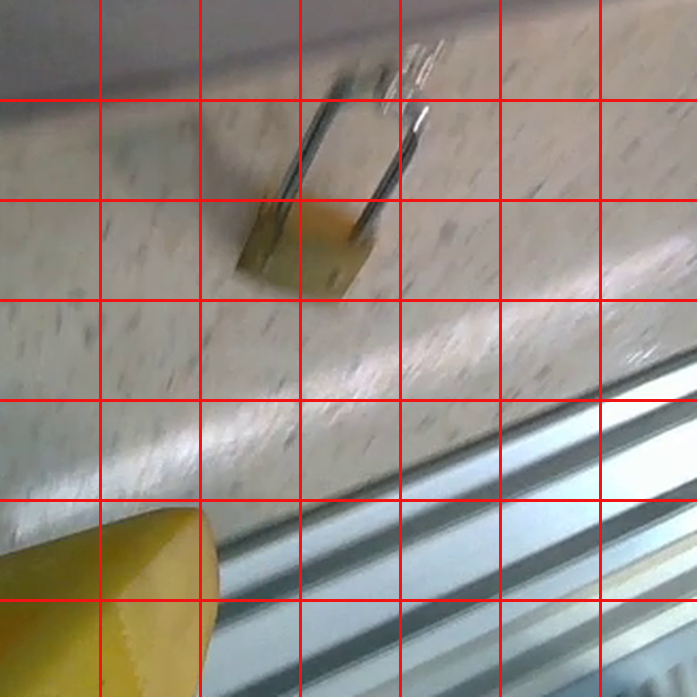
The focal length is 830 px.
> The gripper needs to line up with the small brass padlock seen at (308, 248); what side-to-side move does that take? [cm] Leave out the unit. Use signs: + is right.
-4.3
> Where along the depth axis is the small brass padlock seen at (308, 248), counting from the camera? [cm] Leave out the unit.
21.1
